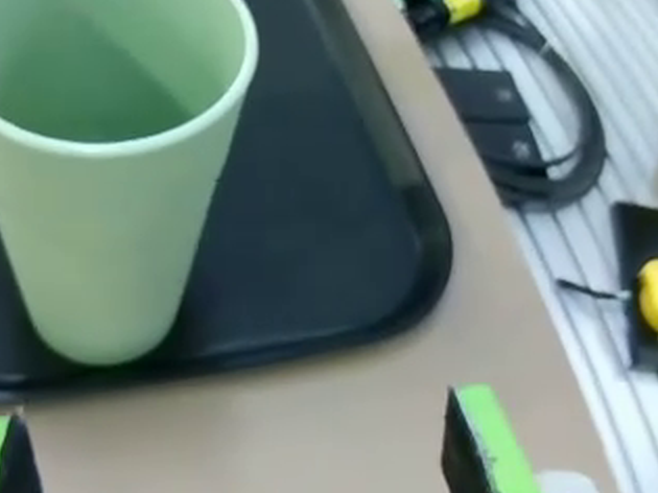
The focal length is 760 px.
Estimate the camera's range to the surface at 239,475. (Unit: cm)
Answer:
29.8
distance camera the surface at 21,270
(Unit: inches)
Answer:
9.5
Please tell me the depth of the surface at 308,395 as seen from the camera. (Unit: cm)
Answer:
32.3
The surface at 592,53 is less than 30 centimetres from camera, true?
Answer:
no
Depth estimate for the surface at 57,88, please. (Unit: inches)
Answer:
9.7
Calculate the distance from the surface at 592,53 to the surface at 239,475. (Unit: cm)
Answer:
59.7
